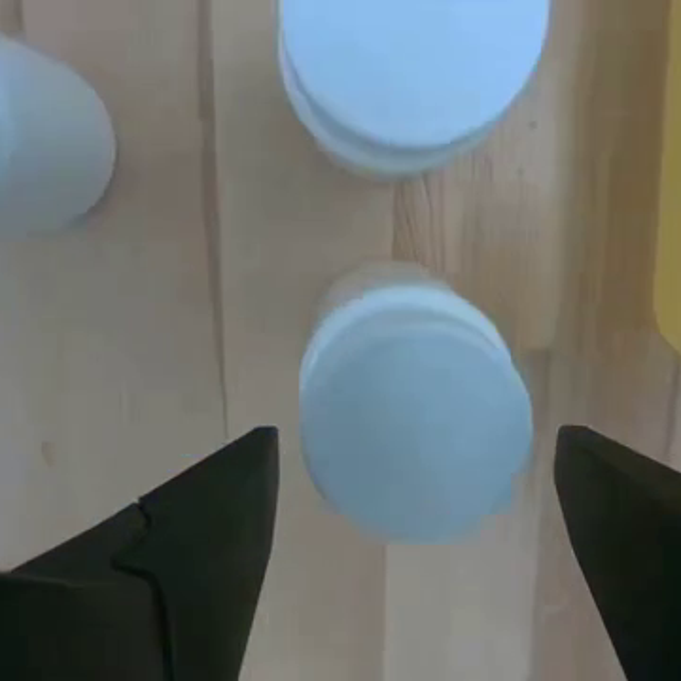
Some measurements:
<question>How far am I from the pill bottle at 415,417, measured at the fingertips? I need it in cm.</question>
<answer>approx. 1.9 cm</answer>
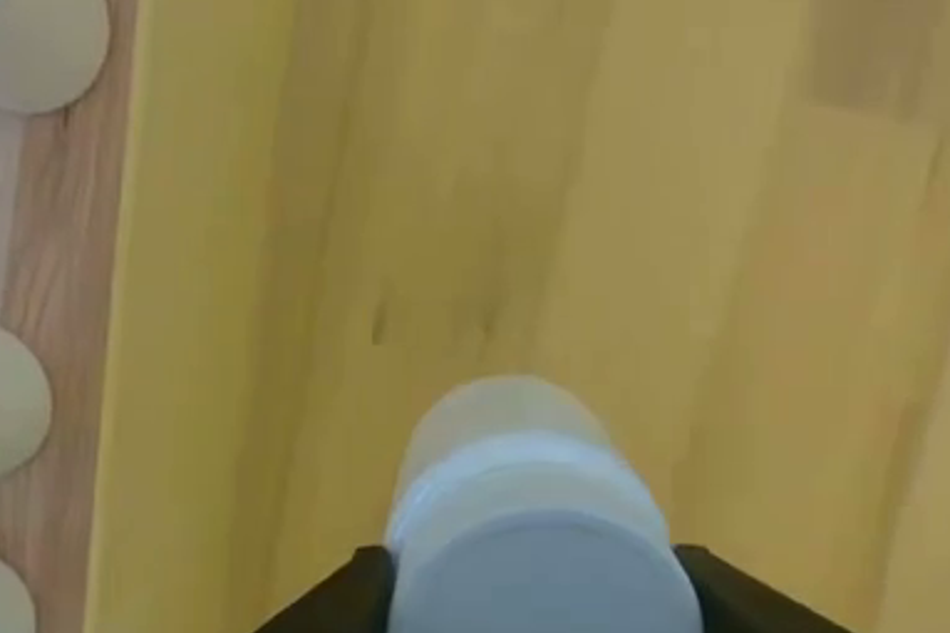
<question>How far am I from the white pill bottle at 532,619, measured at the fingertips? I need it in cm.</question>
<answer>approx. 2.1 cm</answer>
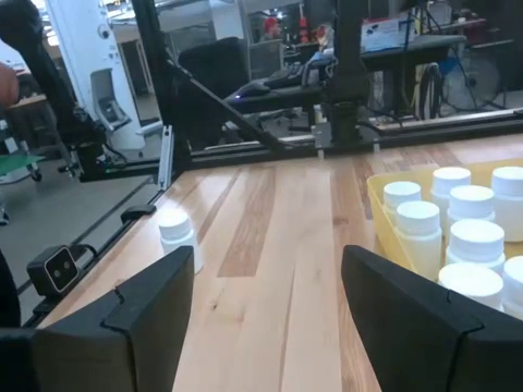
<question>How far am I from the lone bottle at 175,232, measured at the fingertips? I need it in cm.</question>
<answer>approx. 29.6 cm</answer>
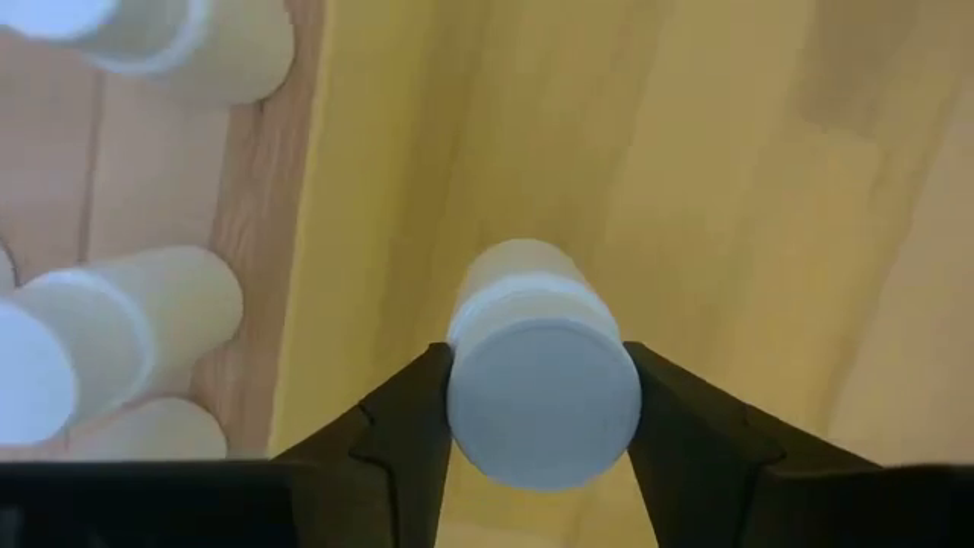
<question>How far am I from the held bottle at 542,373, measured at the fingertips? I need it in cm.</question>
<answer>approx. 2.0 cm</answer>
